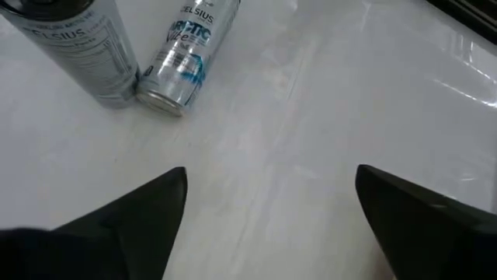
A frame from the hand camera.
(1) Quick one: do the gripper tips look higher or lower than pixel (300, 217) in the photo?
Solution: In the photo, the gripper tips appear higher than pixel (300, 217).
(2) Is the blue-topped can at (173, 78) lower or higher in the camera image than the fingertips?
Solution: The blue-topped can at (173, 78) is higher in the camera image.
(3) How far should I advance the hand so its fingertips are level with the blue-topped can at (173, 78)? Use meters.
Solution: Close to 0.156 m.
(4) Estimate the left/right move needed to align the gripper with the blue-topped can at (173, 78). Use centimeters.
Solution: I'd say 8.4 cm to the left.
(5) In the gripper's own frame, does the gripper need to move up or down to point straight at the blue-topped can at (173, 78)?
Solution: Move up.
